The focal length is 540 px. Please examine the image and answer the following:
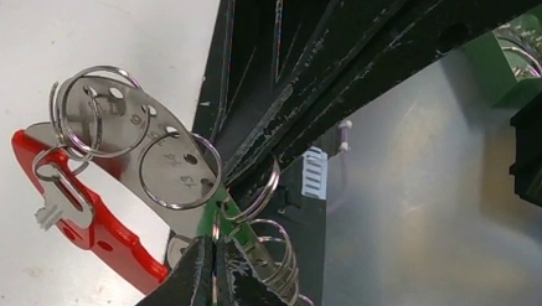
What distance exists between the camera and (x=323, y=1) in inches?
6.52

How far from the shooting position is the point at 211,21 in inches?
27.90

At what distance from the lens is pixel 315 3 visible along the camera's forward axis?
16.7 centimetres

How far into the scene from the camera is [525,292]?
640mm

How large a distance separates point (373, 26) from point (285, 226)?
1.479 feet

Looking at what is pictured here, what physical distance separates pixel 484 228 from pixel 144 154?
61.0cm

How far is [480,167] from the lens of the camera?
0.72 m

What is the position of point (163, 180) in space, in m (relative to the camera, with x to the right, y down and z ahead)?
(-0.030, 0.008, 0.147)

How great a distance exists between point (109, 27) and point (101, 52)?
43mm

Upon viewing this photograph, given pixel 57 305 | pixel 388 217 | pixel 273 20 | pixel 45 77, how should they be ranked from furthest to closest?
pixel 388 217 > pixel 45 77 > pixel 57 305 > pixel 273 20

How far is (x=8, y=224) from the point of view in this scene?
1.581ft

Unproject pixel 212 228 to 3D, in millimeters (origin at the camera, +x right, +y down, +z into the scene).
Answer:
(-17, 22, 153)

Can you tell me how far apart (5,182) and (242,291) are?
476 mm

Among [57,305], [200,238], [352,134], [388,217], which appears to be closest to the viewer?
[200,238]

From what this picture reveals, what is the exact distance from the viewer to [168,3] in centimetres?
70.3

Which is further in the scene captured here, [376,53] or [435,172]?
[435,172]

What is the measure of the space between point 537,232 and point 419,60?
63.0 centimetres

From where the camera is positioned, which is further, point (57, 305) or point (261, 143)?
point (57, 305)

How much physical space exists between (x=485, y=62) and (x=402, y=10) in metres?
0.71

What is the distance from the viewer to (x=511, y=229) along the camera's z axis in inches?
26.99

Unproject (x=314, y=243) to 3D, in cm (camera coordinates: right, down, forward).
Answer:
(4.5, 9.8, 58.1)

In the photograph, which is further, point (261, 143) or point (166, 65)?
point (166, 65)

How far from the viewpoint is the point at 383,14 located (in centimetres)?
14.3
